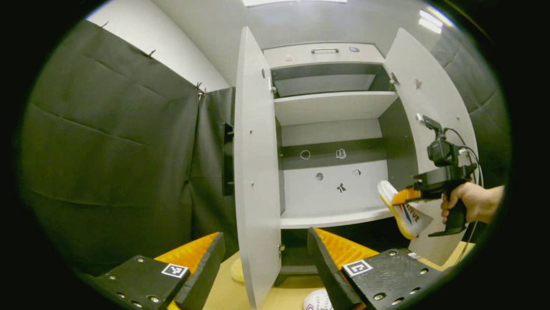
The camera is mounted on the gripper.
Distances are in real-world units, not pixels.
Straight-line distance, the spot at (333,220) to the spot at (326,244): 404mm.
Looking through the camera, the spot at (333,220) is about 458mm away.
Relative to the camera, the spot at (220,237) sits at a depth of 129mm.
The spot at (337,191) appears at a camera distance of 659mm.
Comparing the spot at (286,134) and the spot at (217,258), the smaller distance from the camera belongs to the spot at (217,258).
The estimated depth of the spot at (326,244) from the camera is 112mm.
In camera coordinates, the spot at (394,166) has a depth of 537mm.
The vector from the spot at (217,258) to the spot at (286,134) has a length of 717mm.
